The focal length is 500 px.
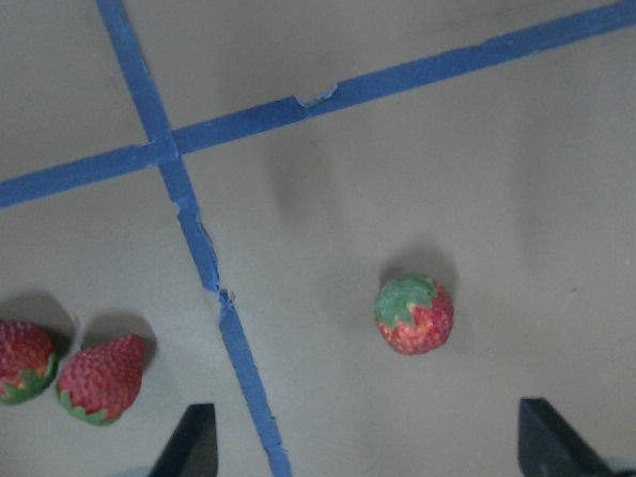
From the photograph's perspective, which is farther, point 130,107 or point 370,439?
point 370,439

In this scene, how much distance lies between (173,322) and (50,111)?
9.7 cm

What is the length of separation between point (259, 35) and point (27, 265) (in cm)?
13.2

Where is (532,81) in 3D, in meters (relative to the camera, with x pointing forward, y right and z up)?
(0.191, 0.083, 0.061)

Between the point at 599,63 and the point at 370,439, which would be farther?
the point at 370,439

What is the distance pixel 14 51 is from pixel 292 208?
0.116 metres

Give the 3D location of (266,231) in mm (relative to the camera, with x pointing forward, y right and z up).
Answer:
(205, -21, 3)

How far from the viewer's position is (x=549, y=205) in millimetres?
207

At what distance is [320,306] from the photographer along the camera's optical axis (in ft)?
0.712

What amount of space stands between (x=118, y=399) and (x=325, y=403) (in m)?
0.091

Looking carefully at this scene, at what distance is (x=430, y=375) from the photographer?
0.757 ft

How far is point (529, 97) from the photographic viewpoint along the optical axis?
19.3cm

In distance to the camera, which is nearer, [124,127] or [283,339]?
[124,127]

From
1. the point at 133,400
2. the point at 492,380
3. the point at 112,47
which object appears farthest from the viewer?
the point at 492,380

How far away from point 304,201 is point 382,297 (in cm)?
5.0

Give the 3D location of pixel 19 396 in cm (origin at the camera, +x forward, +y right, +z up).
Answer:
(19.6, -11.7, -6.2)

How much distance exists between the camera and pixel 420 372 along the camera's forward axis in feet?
0.754

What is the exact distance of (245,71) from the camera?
185 millimetres

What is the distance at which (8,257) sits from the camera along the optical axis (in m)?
0.204

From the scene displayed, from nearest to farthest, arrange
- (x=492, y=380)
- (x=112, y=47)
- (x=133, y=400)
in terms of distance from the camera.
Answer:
(x=112, y=47) → (x=133, y=400) → (x=492, y=380)

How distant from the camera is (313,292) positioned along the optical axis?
0.705 feet

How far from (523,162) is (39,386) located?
0.215 meters

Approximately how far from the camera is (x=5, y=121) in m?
0.187
